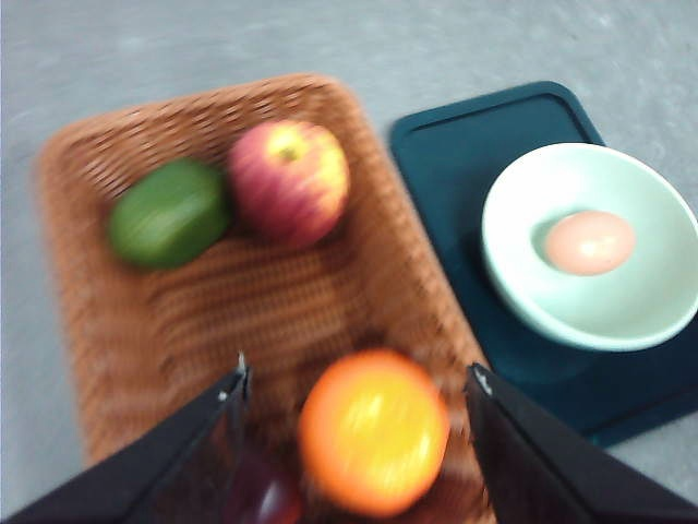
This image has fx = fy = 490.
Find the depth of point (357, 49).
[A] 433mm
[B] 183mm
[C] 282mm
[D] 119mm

[A] 433mm

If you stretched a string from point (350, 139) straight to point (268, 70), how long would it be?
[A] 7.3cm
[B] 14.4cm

[B] 14.4cm

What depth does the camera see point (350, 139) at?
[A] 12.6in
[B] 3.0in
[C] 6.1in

[A] 12.6in

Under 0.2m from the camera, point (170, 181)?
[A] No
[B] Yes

[A] No

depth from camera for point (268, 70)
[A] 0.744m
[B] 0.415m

[B] 0.415m

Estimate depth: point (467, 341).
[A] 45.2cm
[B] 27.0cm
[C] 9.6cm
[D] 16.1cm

[B] 27.0cm

